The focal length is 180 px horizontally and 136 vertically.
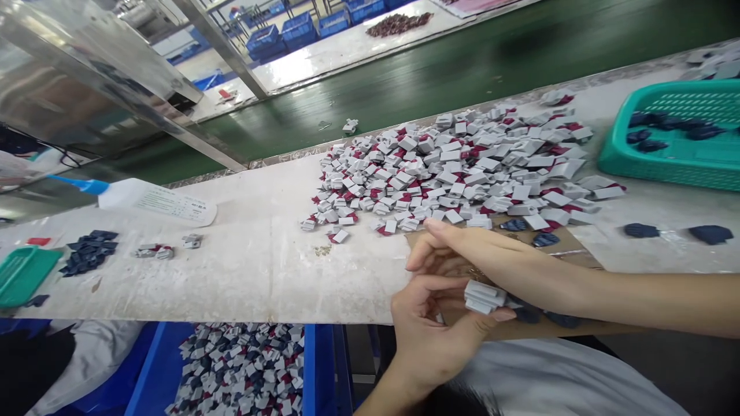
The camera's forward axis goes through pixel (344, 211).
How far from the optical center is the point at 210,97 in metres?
0.89

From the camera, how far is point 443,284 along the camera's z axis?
143mm

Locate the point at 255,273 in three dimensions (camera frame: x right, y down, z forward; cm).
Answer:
(-15.2, 14.1, 31.2)

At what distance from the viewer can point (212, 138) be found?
14.86 inches

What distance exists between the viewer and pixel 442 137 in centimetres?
26.1

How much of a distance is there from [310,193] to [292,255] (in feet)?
0.52

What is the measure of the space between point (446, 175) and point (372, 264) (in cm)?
19.4

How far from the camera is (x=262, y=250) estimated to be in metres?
0.33

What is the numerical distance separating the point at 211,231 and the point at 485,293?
0.47 m

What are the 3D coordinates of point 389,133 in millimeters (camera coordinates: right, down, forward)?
(74, -167, 298)

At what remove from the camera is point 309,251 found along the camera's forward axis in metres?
0.30

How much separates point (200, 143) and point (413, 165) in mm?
407

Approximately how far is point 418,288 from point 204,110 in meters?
1.15

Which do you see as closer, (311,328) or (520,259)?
(520,259)

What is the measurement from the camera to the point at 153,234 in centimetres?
45.0

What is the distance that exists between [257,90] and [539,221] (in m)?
0.86

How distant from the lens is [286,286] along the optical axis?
11.21 inches

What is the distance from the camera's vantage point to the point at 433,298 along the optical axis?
0.553 feet

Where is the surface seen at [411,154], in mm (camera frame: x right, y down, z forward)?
(105, -117, 288)
